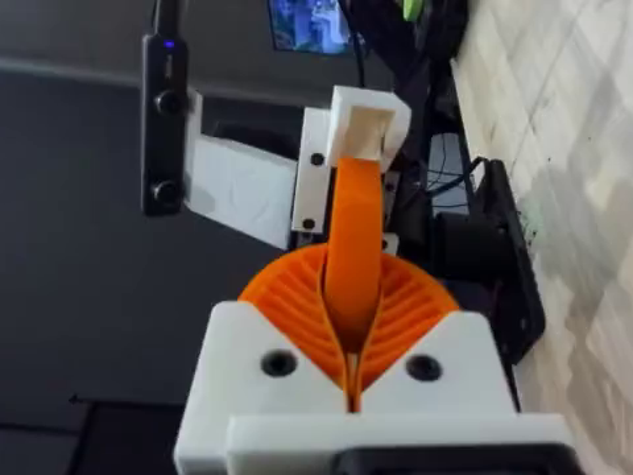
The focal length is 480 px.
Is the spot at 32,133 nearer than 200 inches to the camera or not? yes
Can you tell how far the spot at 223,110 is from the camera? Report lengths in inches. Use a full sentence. Measured from the camera, the spot at 223,110 is 134.3 inches away.
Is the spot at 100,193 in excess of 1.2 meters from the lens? yes
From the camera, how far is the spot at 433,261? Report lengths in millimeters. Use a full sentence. The distance between the lens and the spot at 433,261 is 421 millimeters.
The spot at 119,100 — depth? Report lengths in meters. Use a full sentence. Along the camera's viewing axis, the spot at 119,100 is 3.354 meters out.
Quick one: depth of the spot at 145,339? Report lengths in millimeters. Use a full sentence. The camera is separated from the spot at 145,339 by 2325 millimeters.
